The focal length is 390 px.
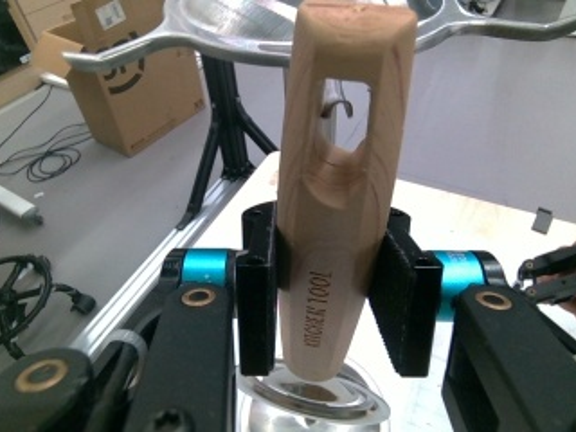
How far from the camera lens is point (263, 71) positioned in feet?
7.539

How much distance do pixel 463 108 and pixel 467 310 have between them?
209.9 centimetres

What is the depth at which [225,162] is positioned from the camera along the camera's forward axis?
157.9cm

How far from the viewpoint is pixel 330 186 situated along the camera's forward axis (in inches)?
3.35

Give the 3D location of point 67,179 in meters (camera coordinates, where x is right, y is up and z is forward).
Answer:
(-0.974, 0.163, 1.709)

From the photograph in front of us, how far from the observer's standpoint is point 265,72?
2.286m

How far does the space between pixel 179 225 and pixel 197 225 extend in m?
0.067

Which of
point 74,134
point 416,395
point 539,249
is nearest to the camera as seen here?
point 416,395

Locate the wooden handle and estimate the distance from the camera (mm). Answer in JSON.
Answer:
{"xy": [335, 197], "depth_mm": 85}

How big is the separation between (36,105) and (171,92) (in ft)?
3.113

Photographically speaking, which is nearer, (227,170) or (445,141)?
(227,170)

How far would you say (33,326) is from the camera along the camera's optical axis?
1.193 metres

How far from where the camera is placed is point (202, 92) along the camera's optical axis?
6.531 ft

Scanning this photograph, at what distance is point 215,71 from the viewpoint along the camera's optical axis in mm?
1277

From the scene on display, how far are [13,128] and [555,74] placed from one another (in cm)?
290.5

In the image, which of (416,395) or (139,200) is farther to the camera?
(139,200)

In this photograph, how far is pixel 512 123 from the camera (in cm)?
181.9

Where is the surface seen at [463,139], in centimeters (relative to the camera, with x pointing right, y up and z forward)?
(78.7, 34.4, 175.4)
